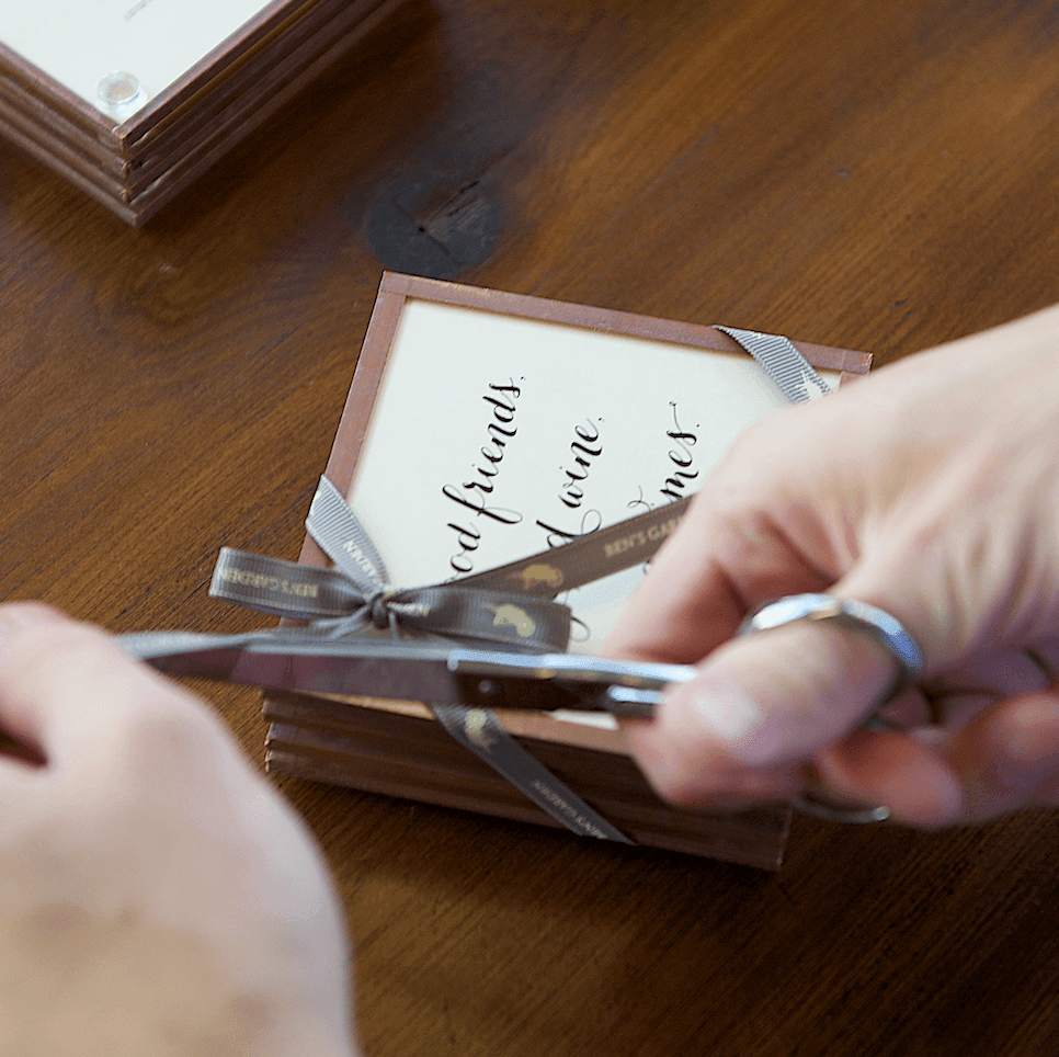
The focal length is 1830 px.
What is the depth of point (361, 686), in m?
0.320
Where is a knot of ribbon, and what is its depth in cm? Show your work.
Pixel: (374, 592)
Edges: (219, 556), (568, 632)
Apparent span = √((568 - 219)² + (632 - 556)²) = 357 px
Real span ≈ 6.6 cm
Depth = focal length × real span / apparent span = 1830 × 6.6 / 357 = 33.8 cm
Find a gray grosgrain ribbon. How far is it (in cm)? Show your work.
Pixel: (477, 599)
Edges: (214, 594), (828, 388)
Apparent span = √((828 - 214)² + (594 - 388)²) = 648 px
Real span ≈ 11.9 cm
Depth = focal length × real span / apparent span = 1830 × 11.9 / 648 = 33.6 cm
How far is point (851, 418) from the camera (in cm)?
31.8
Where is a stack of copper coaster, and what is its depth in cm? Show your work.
Pixel: (365, 444)
Edges: (484, 291), (510, 817)
Apparent span = √((510 - 484)² + (817 - 291)²) = 527 px
Real span ≈ 10.0 cm
Depth = focal length × real span / apparent span = 1830 × 10.0 / 527 = 34.7 cm
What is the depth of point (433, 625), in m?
0.335
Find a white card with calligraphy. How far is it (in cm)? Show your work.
Pixel: (536, 443)
Edges: (355, 476), (835, 384)
Apparent span = √((835 - 355)² + (476 - 384)²) = 489 px
Real span ≈ 9.6 cm
Depth = focal length × real span / apparent span = 1830 × 9.6 / 489 = 35.9 cm
